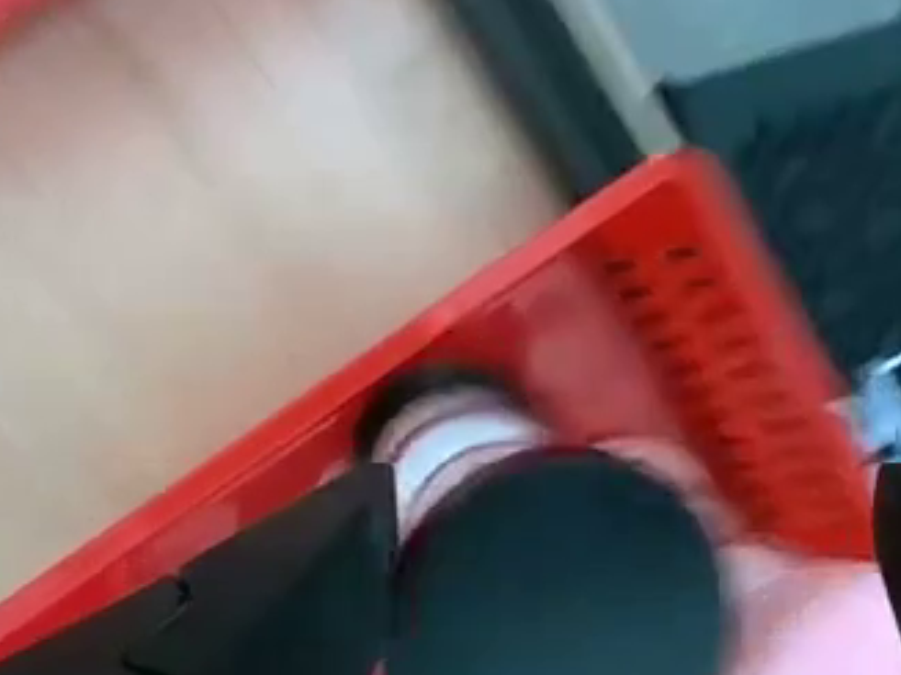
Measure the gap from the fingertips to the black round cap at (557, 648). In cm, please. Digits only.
2.3
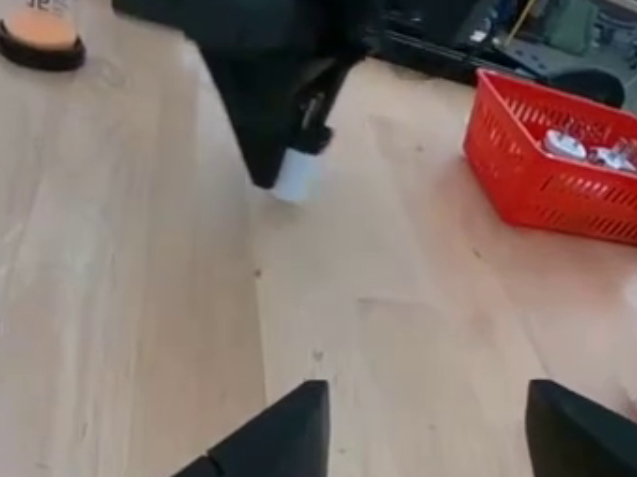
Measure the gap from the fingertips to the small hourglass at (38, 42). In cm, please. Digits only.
33.1
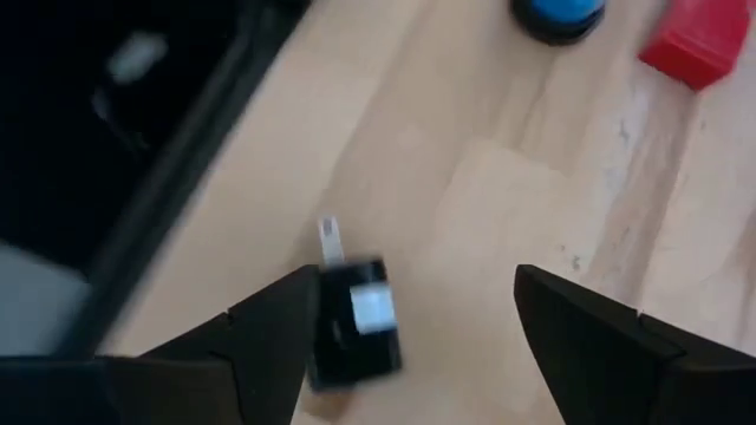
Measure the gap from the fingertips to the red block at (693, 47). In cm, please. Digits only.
16.9
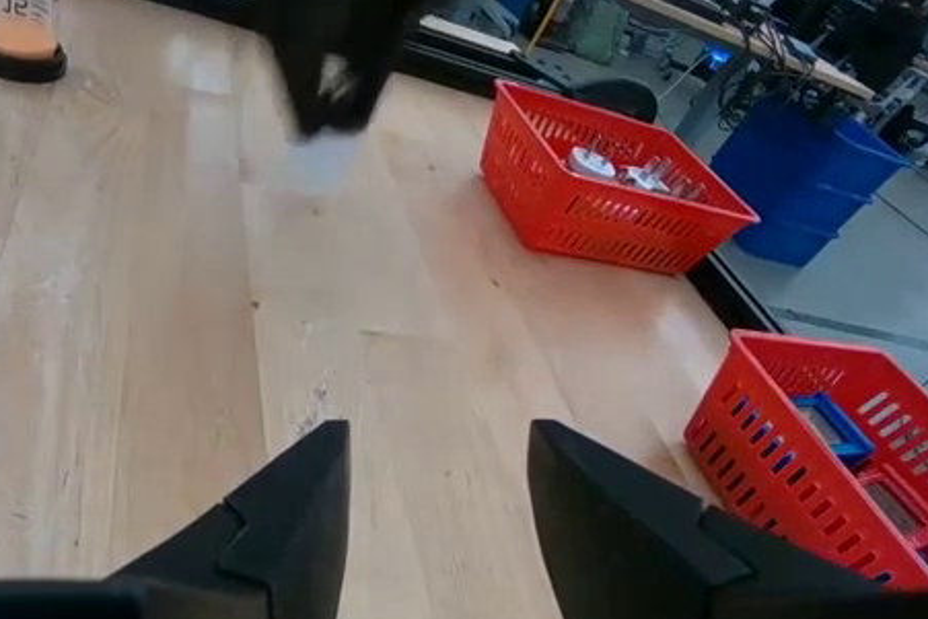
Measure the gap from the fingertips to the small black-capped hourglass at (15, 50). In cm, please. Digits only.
33.1
